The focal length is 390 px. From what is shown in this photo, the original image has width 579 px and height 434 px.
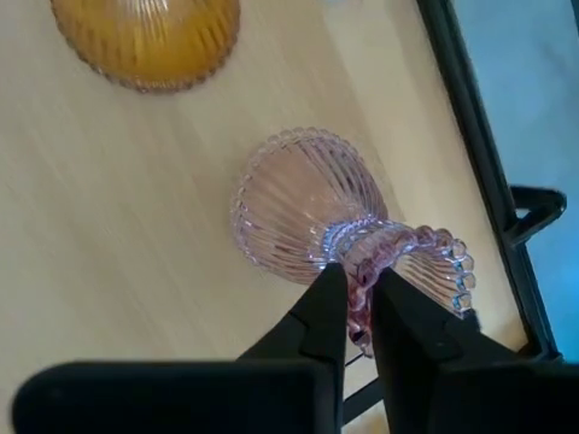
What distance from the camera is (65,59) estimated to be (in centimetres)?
15.6

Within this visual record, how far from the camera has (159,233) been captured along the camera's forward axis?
6.86 inches

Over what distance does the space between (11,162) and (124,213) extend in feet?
0.14

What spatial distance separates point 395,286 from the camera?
0.09 m

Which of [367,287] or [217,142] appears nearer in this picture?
[367,287]

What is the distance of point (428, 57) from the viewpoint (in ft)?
1.14

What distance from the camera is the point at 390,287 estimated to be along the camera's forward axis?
8.7 centimetres

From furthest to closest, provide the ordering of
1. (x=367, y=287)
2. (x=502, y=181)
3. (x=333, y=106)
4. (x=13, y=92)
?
(x=502, y=181) → (x=333, y=106) → (x=13, y=92) → (x=367, y=287)

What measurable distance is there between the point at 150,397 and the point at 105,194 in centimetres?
14.7

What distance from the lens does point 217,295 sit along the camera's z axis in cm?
18.5

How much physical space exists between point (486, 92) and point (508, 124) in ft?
0.50

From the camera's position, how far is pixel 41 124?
158 mm

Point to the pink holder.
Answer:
(302, 211)

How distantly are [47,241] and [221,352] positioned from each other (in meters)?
0.09

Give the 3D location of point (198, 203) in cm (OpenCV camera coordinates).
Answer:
(-3.9, -0.6, 17.6)

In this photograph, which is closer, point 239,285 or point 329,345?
point 329,345

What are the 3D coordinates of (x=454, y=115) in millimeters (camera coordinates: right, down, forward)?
(158, -98, 362)

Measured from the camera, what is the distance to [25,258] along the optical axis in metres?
0.16
